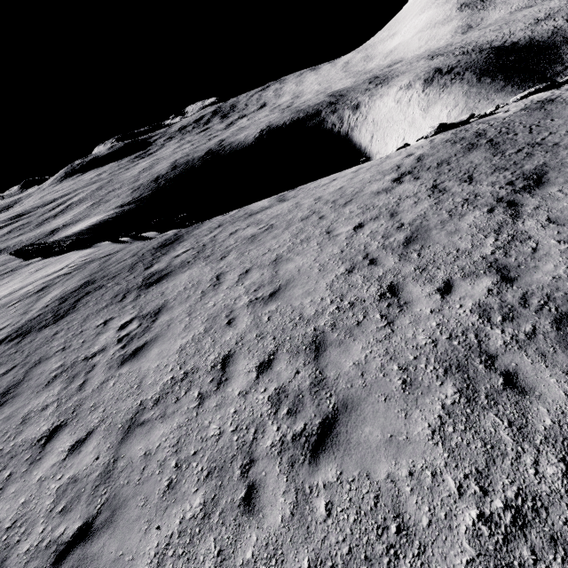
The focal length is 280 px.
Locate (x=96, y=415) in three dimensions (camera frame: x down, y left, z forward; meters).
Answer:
(2.92, 4.16, 6.30)

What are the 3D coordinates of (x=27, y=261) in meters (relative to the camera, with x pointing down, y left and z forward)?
(-1.92, 21.74, 24.11)

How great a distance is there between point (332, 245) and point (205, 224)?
30.0ft

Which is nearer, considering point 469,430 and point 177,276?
point 469,430

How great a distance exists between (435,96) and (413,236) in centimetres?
7778

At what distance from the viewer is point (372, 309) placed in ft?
20.4

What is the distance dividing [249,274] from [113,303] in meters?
5.76

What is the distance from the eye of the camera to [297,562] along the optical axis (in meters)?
3.32

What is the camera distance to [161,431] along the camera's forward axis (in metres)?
5.40

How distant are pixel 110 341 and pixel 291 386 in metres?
6.40

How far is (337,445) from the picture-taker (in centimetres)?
421

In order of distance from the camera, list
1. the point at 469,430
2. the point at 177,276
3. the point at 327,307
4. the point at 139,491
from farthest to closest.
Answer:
1. the point at 177,276
2. the point at 327,307
3. the point at 139,491
4. the point at 469,430

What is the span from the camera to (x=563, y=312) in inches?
187

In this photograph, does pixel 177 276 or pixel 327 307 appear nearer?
pixel 327 307

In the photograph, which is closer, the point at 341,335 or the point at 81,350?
the point at 341,335

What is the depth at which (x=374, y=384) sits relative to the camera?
15.7 feet

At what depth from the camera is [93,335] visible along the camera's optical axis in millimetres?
9312

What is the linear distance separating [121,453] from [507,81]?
84.1m

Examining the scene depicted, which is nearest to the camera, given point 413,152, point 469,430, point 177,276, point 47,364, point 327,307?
point 469,430

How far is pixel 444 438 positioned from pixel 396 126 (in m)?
82.2

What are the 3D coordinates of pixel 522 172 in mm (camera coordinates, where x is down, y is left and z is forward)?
(-3484, -7453, 8883)

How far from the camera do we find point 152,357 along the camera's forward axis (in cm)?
736

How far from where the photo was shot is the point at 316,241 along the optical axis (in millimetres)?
9586
